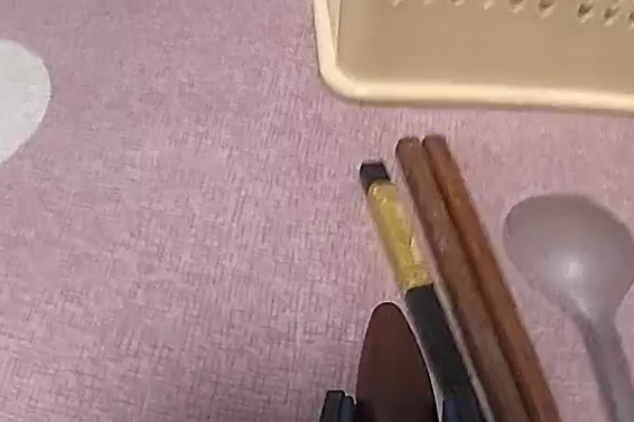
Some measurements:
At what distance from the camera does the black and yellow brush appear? About 164 millimeters.
